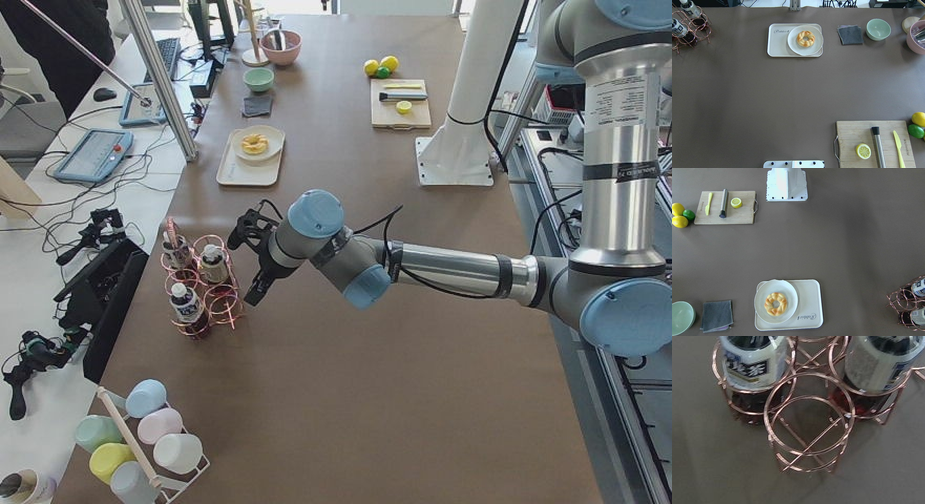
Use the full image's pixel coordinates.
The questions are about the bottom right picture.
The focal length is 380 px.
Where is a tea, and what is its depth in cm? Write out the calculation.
Position in the image: (749, 358)
Edge pixels: (723, 358), (786, 349)
Apparent size = √((786 − 723)² + (358 − 349)²) = 64 px
Real size ≈ 6.3 cm
Depth = focal length × real size / apparent size = 380 × 6.3 / 64 = 37.4 cm
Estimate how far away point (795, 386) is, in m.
0.512
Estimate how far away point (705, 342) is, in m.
0.554
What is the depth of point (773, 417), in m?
0.495
